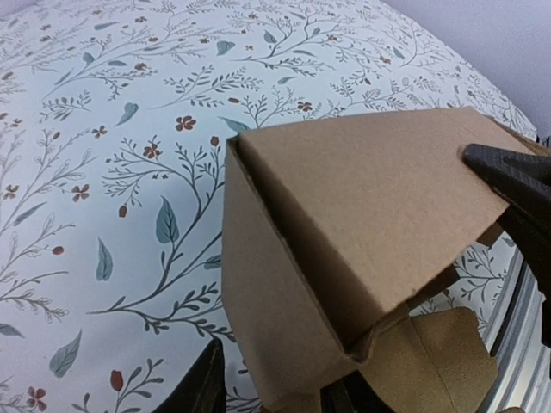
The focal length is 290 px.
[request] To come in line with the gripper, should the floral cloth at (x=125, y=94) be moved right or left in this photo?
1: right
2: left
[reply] 1
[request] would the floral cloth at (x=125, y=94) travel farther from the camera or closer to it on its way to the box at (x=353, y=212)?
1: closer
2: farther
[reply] 1
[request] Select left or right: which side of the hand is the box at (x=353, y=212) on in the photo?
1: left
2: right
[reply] 2
